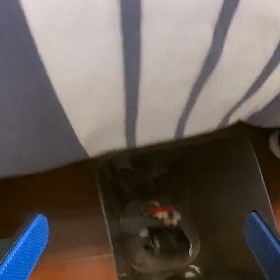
Prompt: Is point column 61, row 45 or is the fuzzy trash at column 161, row 211 the farther one from the camera?
(A) the fuzzy trash at column 161, row 211
(B) point column 61, row 45
Response: A

Prompt: Compute the depth of point column 205, row 128 in camera coordinates.
(A) 0.263m
(B) 0.123m
Response: A

Prompt: Determine whether point column 11, row 119 is positioned farther from the camera than point column 105, row 8.
(A) Yes
(B) No
Response: A

Prompt: Report the depth value at point column 57, row 65.
(A) 0.515m
(B) 0.120m
(C) 0.058m
(D) 0.249m
Response: B

Prompt: Assess if point column 274, row 183 is at a larger distance from the camera than point column 121, row 62.
(A) Yes
(B) No
Response: A

Prompt: Estimate, in the real 3D scene, the distance from point column 121, row 62 to the fuzzy trash at column 161, row 211.
(A) 0.196m
(B) 0.060m
(C) 0.354m
(D) 0.108m
Response: C

